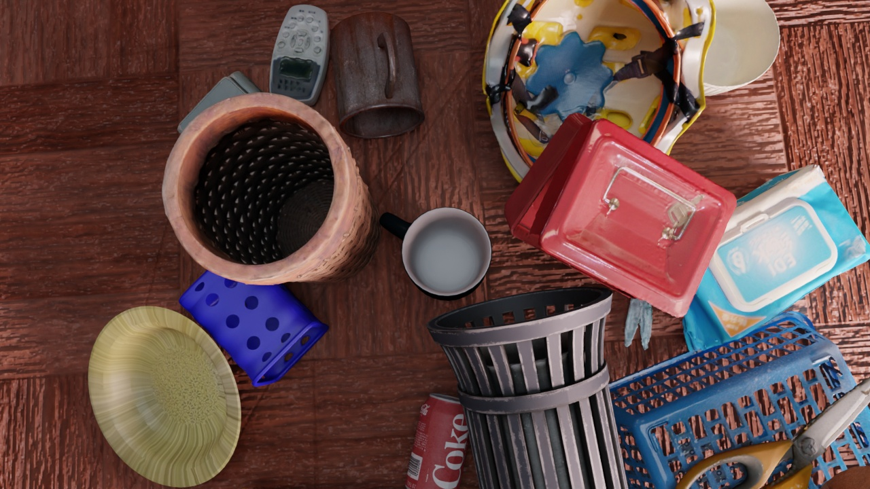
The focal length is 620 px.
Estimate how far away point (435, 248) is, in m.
0.586
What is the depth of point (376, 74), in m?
0.596
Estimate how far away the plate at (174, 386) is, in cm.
62.8
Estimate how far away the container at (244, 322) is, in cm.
63.0
